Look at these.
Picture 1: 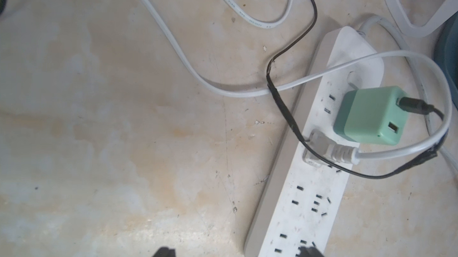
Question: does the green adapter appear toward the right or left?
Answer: right

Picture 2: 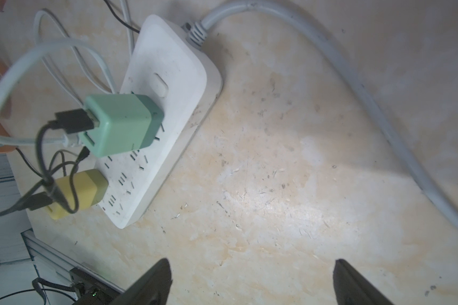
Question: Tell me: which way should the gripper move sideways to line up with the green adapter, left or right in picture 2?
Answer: left

